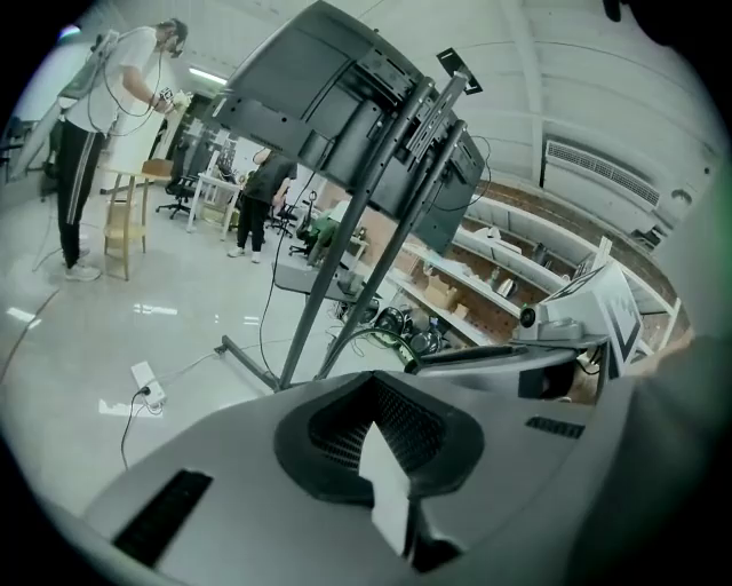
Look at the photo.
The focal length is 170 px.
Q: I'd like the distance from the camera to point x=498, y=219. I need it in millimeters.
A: 1762 mm
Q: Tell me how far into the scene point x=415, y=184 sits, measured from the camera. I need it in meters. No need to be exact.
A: 0.63 m
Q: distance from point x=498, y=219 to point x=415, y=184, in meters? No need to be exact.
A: 1.84 m
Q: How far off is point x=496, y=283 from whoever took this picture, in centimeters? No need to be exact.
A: 183 cm
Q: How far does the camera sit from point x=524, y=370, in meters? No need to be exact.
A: 0.07 m
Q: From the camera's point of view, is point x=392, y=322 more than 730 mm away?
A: yes
